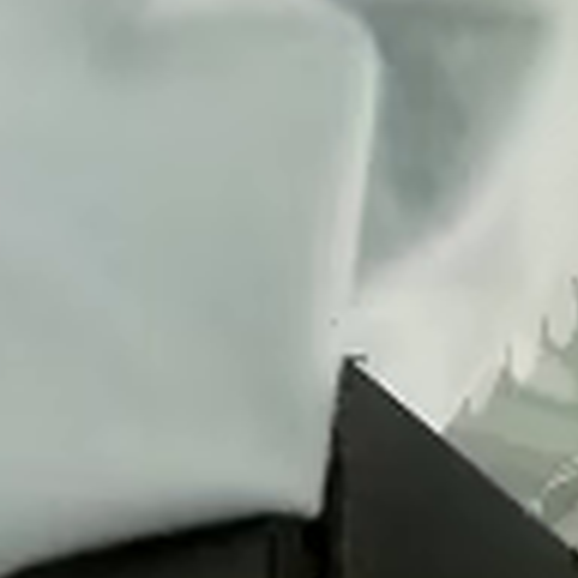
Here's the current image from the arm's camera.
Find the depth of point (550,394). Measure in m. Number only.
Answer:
0.424
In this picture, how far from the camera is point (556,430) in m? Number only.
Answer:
0.435
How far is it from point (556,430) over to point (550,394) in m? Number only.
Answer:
0.017
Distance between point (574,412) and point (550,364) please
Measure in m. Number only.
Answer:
0.031
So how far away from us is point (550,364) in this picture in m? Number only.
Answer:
0.416
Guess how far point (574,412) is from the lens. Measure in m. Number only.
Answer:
0.440
